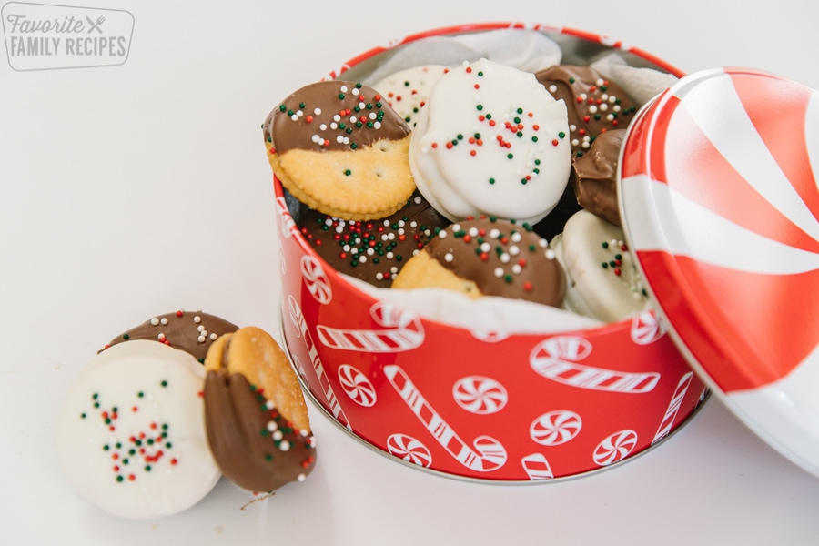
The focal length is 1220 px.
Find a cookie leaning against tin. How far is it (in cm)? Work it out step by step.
Position in the image: (257, 412)
Edge pixels: (235, 332), (275, 489)
Span in pixels = sqrt((275 - 235)^2 + (489 - 332)^2) = 162 px
Real span ≈ 5.1 cm
Distance = focal length * real span / span in pixels = 1220 * 5.1 / 162 = 38.4 cm
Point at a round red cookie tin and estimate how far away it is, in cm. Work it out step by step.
Position in the image: (478, 369)
Edge pixels: (285, 304), (685, 420)
Span in pixels = sqrt((685 - 285)^2 + (420 - 304)^2) = 416 px
Real span ≈ 13.7 cm
Distance = focal length * real span / span in pixels = 1220 * 13.7 / 416 = 40.2 cm
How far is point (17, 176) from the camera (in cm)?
52.0
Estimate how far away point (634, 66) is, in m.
0.478
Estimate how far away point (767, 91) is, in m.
0.429
